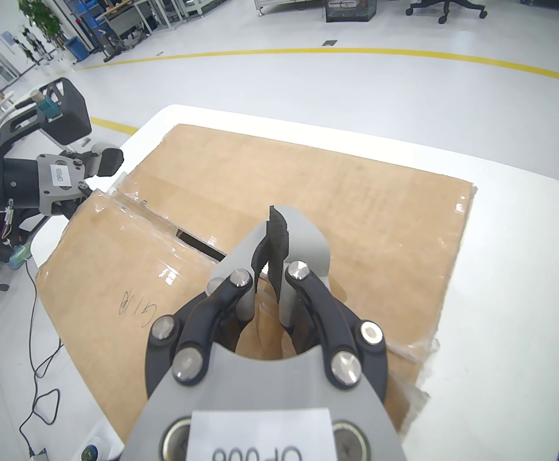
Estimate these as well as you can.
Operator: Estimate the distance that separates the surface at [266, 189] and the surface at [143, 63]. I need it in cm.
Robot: 410 cm
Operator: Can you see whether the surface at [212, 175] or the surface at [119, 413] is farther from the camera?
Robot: the surface at [212, 175]
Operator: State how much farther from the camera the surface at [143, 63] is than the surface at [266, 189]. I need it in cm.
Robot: 279 cm
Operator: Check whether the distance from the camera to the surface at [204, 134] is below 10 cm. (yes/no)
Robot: no
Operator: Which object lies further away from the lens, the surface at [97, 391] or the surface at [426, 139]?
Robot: the surface at [426, 139]
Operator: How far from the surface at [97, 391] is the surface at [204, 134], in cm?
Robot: 24 cm
